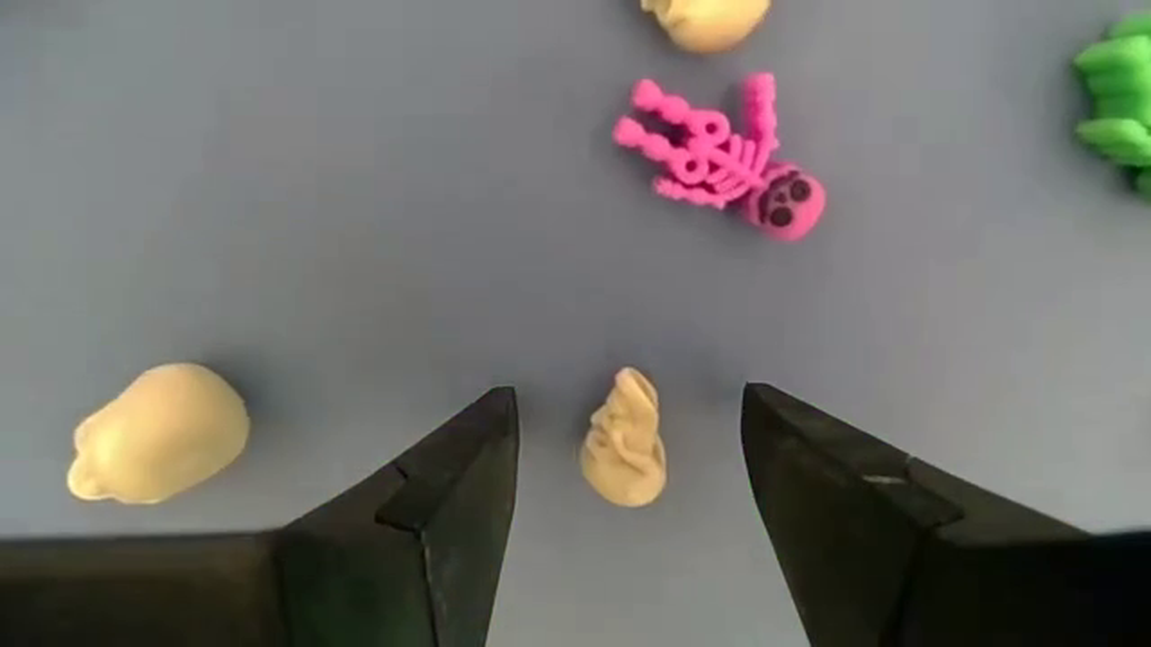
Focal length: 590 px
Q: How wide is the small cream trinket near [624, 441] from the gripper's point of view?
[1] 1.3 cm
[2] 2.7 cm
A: 1
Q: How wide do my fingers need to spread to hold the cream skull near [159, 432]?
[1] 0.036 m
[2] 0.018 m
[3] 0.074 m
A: 2
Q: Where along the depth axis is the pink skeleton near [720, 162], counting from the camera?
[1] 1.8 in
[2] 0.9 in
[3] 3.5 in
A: 3
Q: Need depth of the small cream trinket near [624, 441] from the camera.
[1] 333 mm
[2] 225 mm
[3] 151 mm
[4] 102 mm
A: 4
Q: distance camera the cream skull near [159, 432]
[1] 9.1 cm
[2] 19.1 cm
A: 1
